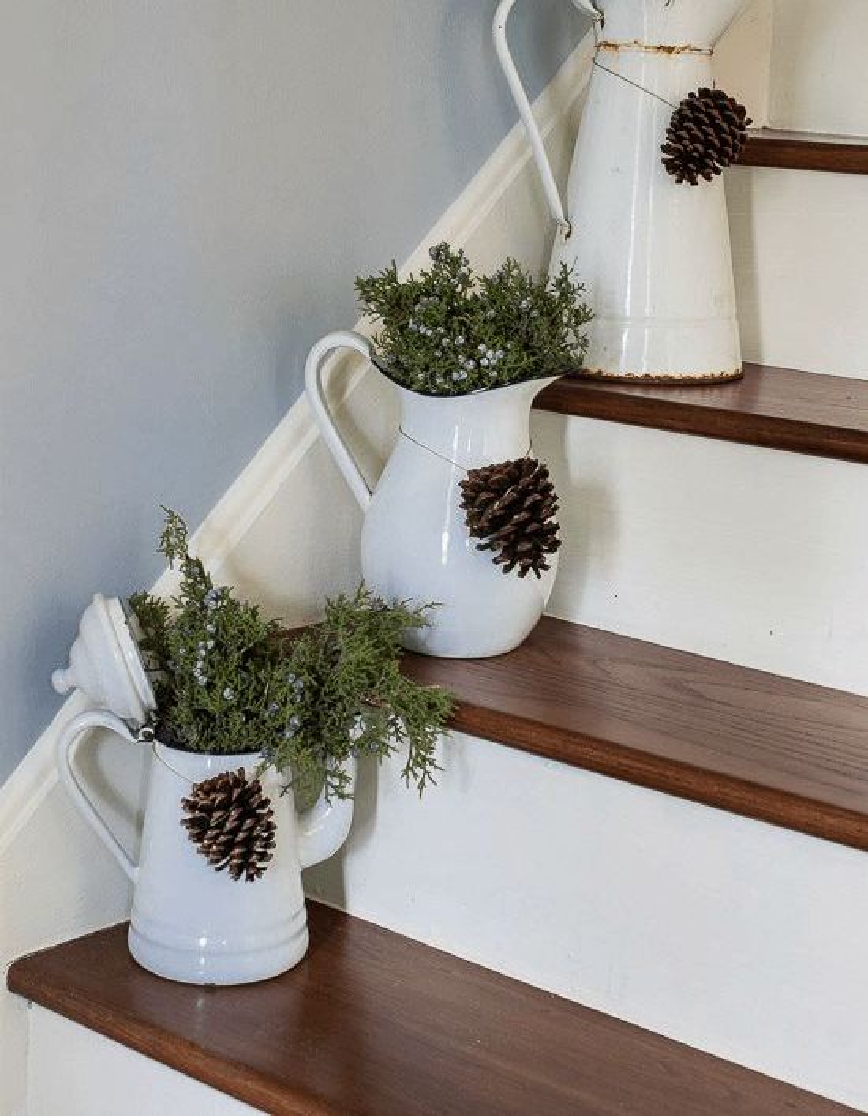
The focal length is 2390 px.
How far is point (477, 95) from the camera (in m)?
1.936
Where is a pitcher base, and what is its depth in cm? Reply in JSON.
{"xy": [217, 960], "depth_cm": 169.2}
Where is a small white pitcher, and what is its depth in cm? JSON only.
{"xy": [169, 862], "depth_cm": 169.3}
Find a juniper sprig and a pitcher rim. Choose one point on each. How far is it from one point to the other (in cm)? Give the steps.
Juniper sprig: at (284, 679), depth ≈ 166.2 cm
Pitcher rim: at (461, 393), depth ≈ 173.3 cm
Gap across the image ≈ 23.8 cm
Depth gap = 173.3 − 166.2 = 7.1 cm
Distance = √(gap across the image² + depth gap²) = √(23.8² + 7.1²) = 24.8 cm
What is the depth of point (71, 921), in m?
1.769
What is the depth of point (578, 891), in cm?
168.1
